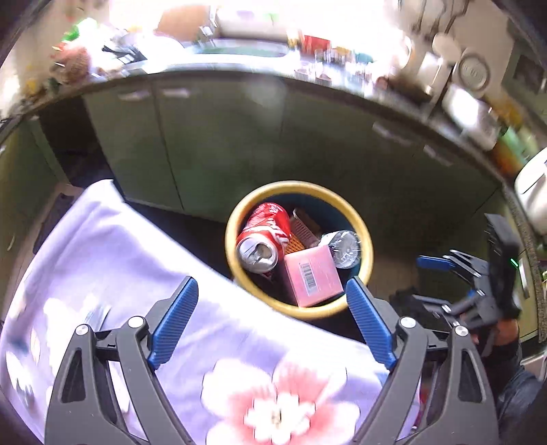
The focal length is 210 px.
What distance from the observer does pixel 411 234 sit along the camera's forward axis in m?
0.819

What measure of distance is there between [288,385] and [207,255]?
32.48 inches

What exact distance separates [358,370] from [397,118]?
0.561m

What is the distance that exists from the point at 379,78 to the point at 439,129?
0.882 ft

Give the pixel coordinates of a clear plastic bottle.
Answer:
(345, 248)

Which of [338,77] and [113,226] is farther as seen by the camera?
[338,77]

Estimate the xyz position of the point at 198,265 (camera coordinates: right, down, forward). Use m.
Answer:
(-0.085, 0.047, 0.230)

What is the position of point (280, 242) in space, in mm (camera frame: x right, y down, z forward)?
(11, 23, 277)

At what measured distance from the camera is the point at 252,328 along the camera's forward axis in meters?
0.194

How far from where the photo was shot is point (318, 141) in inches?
21.89

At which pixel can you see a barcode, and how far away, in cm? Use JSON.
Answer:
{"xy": [309, 277], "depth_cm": 28.7}

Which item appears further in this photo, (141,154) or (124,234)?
(141,154)

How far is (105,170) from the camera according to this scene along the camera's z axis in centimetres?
82.6

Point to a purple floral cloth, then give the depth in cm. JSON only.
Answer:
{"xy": [120, 274], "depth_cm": 19.6}

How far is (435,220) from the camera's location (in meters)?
0.705

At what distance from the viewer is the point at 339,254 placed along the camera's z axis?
314 mm

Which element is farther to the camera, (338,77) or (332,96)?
(338,77)

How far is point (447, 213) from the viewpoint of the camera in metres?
0.652

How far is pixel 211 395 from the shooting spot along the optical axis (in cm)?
14.8

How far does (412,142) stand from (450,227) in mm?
544

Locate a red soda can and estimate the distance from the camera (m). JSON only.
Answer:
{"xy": [263, 236], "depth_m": 0.266}
